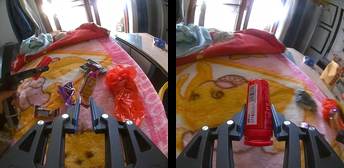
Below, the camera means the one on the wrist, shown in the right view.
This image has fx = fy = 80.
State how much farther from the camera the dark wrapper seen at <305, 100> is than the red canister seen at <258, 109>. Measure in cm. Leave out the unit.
10.3
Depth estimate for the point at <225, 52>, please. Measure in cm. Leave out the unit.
27.0
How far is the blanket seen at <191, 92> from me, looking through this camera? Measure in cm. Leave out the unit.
14.1
